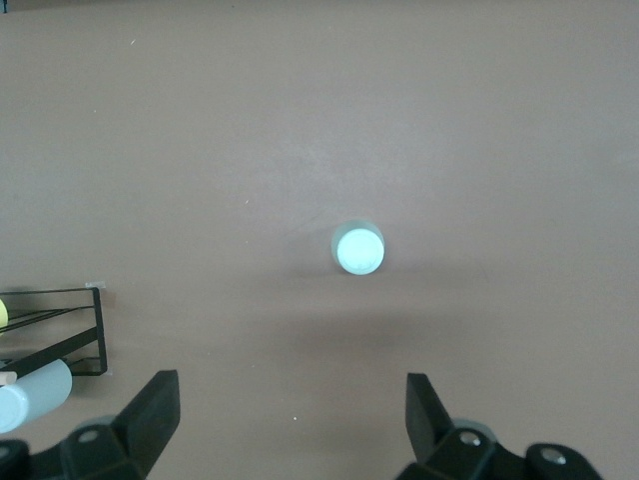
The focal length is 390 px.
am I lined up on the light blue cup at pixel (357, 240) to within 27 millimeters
Nope.
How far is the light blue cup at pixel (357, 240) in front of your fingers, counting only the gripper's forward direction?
Looks like 0.297 meters.
